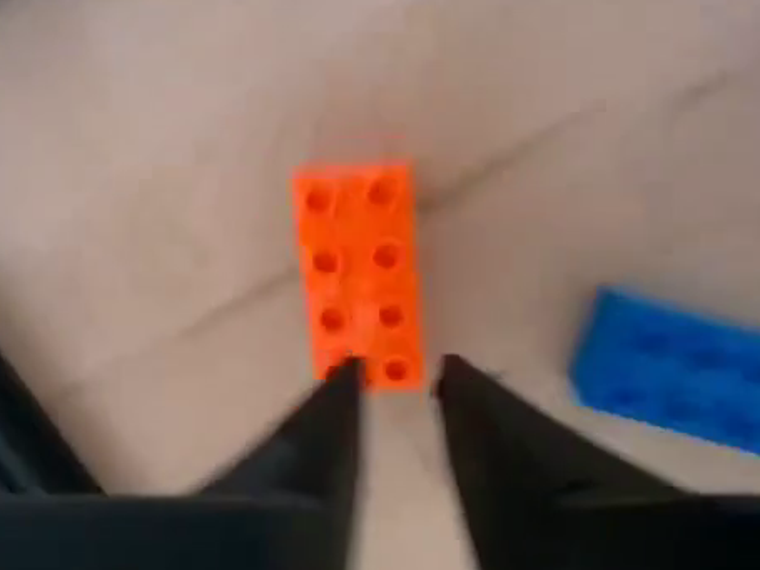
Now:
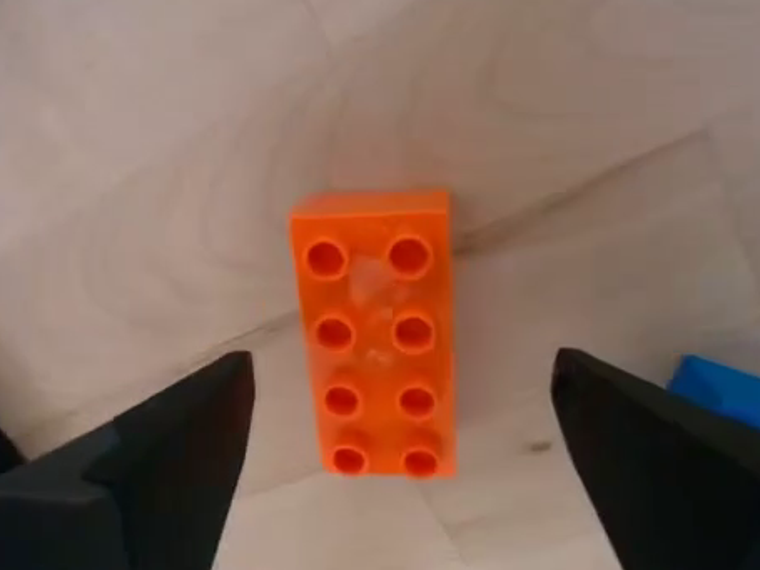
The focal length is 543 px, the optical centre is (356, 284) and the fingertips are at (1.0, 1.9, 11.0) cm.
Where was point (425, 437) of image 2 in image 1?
[399, 346]
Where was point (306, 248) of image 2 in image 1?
[304, 197]
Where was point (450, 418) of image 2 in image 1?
[416, 329]
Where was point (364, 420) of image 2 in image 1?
[351, 335]
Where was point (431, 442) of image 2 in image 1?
[404, 350]
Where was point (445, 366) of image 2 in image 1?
[412, 284]
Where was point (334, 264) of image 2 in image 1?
[325, 209]
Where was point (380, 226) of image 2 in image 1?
[358, 177]
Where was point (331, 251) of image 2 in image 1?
[322, 199]
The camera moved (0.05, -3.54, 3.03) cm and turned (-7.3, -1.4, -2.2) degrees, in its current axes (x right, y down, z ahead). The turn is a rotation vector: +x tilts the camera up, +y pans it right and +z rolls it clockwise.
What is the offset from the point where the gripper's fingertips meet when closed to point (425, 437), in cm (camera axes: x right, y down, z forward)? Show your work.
In image 1: (399, 346)
Lens distortion: small
Corrected for the turn = (399, 346) rotated by (7.3, 1.4, 2.2) degrees = (411, 278)
Shift in y = 278 - 437 = -159 px
Pixels from centre = 278 - 284 = -6 px
Depth = (focal length × move down - pixels from centre × move ahead) / shift = (543 × (-3.54) - (-6) × 3.03) / (-159) = (-1922.22 - (-18.18)) / (-159) = -1904.04 / (-159) = 12.0 cm
Right of the camera = (x - centre x) × depth / focal length = (425 - 356) × 12.0 / 543 = 1.5 cm
Down from the camera = (y - centre y) × depth / focal length = (437 - 284) × 12.0 / 543 = 3.4 cm
Offset = (right, down, depth) - fingertips = (1.5, 3.4, 12.0) - (1.0, 1.9, 11.0) = (0.5, 1.5, 1.0) cm
Would closing now pinch that exact spot? maybe
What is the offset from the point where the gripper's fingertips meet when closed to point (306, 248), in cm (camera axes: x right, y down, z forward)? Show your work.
In image 1: (304, 197)
Lens distortion: small
Corrected for the turn = (304, 197) rotated by (7.3, 1.4, 2.2) degrees = (321, 123)
Shift in y = 123 - 248 = -125 px
Pixels from centre = 123 - 284 = -161 px
Depth = (focal length × move down - pixels from centre × move ahead) / shift = (543 × (-3.54) - (-161) × 3.03) / (-125) = (-1922.22 - (-487.83)) / (-125) = -1434.39 / (-125) = 11.5 cm
Right of the camera = (x - centre x) × depth / focal length = (306 - 356) × 11.5 / 543 = -1.1 cm
Down from the camera = (y - centre y) × depth / focal length = (248 - 284) × 11.5 / 543 = -0.8 cm
Offset = (right, down, depth) - fingertips = (-1.1, -0.8, 11.5) - (1.0, 1.9, 11.0) = (-2.1, -2.7, 0.5) cm
Would closing now pinch that exact spot? no
